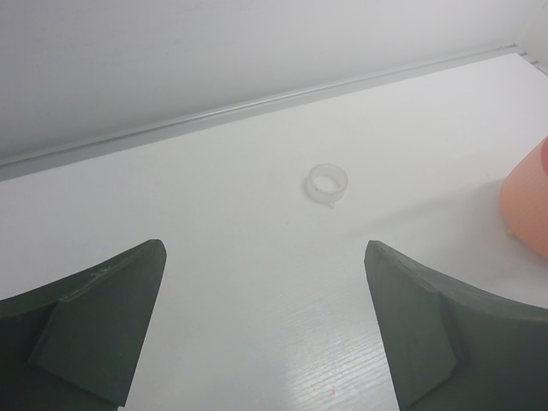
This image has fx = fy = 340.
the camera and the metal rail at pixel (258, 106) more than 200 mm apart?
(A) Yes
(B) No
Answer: A
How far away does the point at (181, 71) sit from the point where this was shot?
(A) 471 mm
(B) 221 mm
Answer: A
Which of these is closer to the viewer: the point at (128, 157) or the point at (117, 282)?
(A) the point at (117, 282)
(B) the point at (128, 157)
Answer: A
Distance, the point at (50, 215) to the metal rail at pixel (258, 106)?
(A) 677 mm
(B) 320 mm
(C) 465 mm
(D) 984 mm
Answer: B
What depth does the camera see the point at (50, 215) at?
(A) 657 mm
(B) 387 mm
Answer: B
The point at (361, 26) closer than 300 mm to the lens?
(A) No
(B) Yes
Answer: A
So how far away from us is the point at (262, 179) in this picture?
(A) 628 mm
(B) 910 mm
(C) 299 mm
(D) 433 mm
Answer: D
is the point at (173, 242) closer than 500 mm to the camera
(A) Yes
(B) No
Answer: A
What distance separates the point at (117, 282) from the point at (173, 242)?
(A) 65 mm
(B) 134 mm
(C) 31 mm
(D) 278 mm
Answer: D
